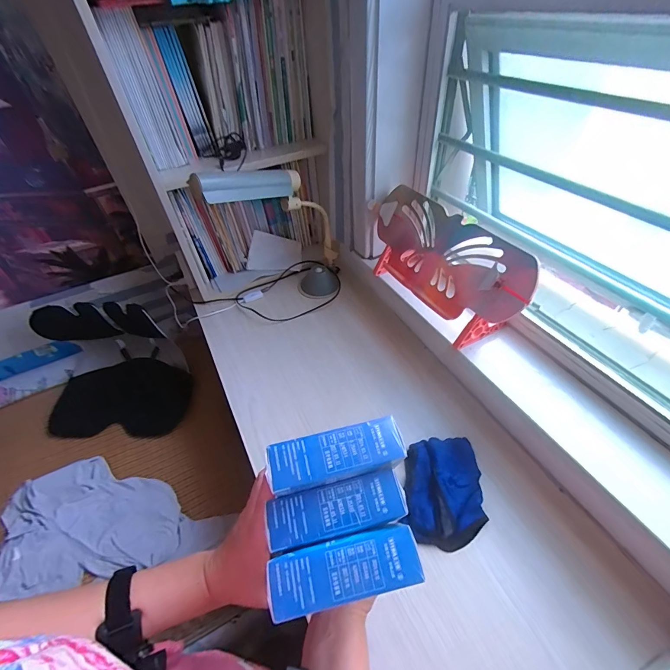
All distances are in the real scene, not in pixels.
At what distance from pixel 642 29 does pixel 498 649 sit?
945 mm

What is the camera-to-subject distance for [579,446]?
61.2cm

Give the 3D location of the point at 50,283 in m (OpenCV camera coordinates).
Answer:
(-0.936, -0.169, 1.129)

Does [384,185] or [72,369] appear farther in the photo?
[72,369]

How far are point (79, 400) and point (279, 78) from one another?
119.4 cm

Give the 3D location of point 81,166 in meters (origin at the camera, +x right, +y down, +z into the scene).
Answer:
(-0.716, -0.475, 0.968)

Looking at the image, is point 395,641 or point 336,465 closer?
point 336,465

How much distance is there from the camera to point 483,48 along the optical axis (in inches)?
26.90

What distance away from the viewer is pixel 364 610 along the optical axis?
1.276 ft

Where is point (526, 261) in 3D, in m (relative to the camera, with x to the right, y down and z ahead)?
(0.340, -0.130, 0.607)

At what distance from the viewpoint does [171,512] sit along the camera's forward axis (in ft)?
3.075

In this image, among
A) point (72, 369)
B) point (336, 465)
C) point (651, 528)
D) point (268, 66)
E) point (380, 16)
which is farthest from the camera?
point (72, 369)

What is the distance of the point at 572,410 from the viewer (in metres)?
0.645

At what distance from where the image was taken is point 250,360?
0.955 metres

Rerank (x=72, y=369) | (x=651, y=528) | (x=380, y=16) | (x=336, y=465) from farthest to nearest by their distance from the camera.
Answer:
(x=72, y=369), (x=380, y=16), (x=651, y=528), (x=336, y=465)

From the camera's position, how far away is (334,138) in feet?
3.010

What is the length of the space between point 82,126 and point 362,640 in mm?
1318

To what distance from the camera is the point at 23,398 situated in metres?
1.215

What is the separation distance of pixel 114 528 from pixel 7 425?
61.2 centimetres

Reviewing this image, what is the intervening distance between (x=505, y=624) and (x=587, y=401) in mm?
402

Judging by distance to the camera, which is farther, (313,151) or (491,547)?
(313,151)

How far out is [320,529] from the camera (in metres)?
0.271

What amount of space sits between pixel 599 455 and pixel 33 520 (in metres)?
1.325
